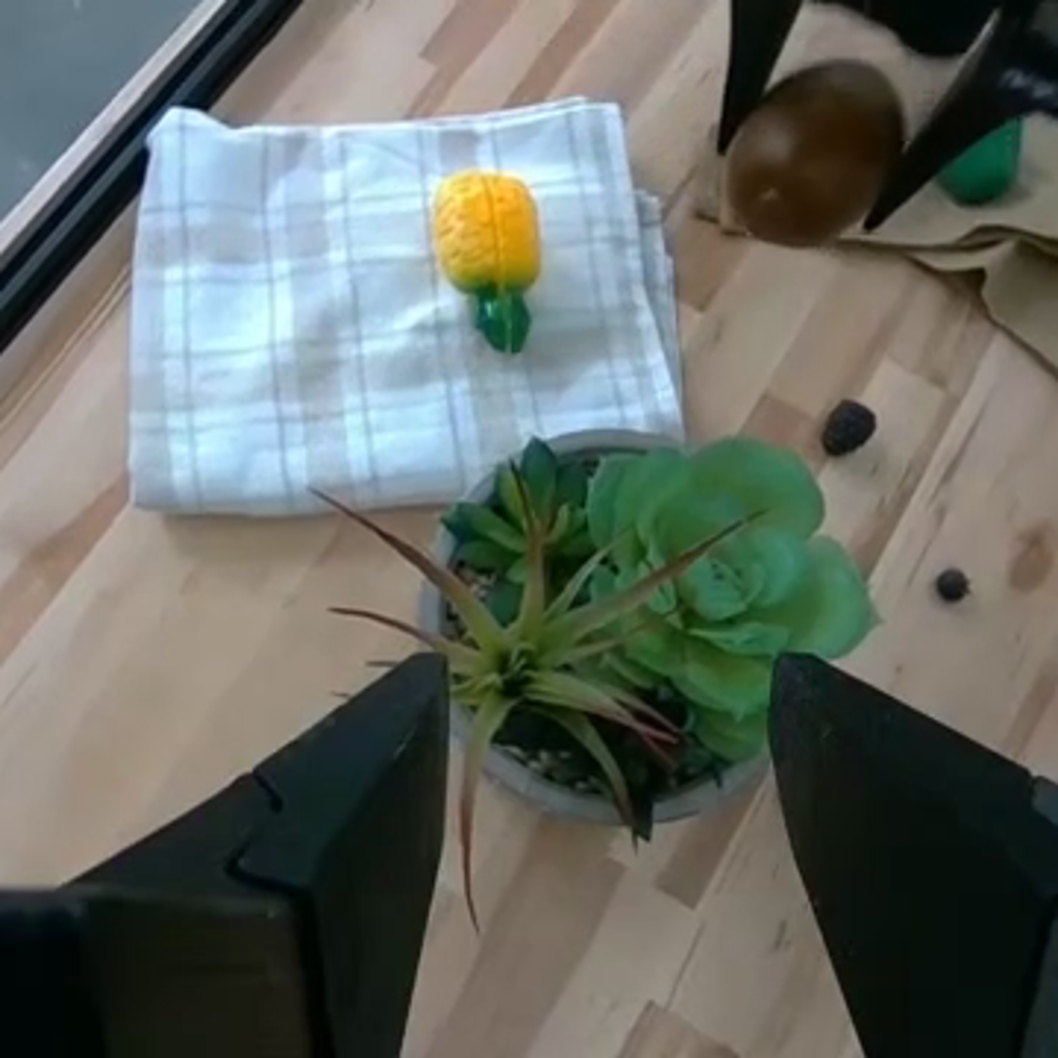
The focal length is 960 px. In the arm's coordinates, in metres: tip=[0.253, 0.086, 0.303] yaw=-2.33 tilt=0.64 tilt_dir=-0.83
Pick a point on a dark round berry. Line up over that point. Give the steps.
Dark round berry: pixel (850, 421)
Going straight down, the gripper lands at: (541, 779)
Gap right in the image ≈ 0.152 m
Gap up in the image ≈ 0.169 m
Image right, in the arm's axes = (cos(yaw), sin(yaw)) = (cos(-2.33), sin(-2.33)) = (-0.688, -0.725)
Image up, in the arm's axes = (-sin(yaw), cos(yaw)) = (0.725, -0.688)
Move = gap right × image right + gap up × image up = 0.152 × (-0.688, -0.725) + 0.169 × (0.725, -0.688) = (0.018, -0.226) m
Goal = tip + move = (0.253, 0.086) + (0.018, -0.226) = (0.271, -0.140) m
Length of the move = √(0.018² + (-0.226)²) = 0.227 m
Lined up to begin with (within 0.02 m)? 0.227 ≥ 0.02, so no
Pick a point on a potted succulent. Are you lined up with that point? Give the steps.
Potted succulent: pixel (630, 568)
Going straight down, the gripper lands at: (541, 779)
Gap right in the image ≈ 0.025 m
Gap up in the image ≈ 0.059 m
Image right, in the arm's axes = (cos(yaw), sin(yaw)) = (cos(-2.33), sin(-2.33)) = (-0.688, -0.725)
Image up, in the arm's axes = (-sin(yaw), cos(yaw)) = (0.725, -0.688)
Move = gap right × image right + gap up × image up = 0.025 × (-0.688, -0.725) + 0.059 × (0.725, -0.688) = (0.026, -0.059) m
Goal = tip + move = (0.253, 0.086) + (0.026, -0.059) = (0.279, 0.027) m
Length of the move = √(0.026² + (-0.059)²) = 0.064 m
Lined up (within 0.02 m)? 0.064 ≥ 0.02, so no
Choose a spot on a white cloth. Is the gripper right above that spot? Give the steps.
White cloth: pixel (321, 380)
Going straight down, the gripper lands at: (541, 779)
Gap right in the image ≈ -0.094 m
Gap up in the image ≈ 0.181 m
Image right, in the arm's axes = (cos(yaw), sin(yaw)) = (cos(-2.33), sin(-2.33)) = (-0.688, -0.725)
Image up, in the arm's axes = (-sin(yaw), cos(yaw)) = (0.725, -0.688)
Move = gap right × image right + gap up × image up = -0.094 × (-0.688, -0.725) + 0.181 × (0.725, -0.688) = (0.196, -0.056) m
Goal = tip + move = (0.253, 0.086) + (0.196, -0.056) = (0.449, 0.030) m
Length of the move = √(0.196² + (-0.056)²) = 0.204 m
Lined up (within 0.02 m)? 0.204 ≥ 0.02, so no
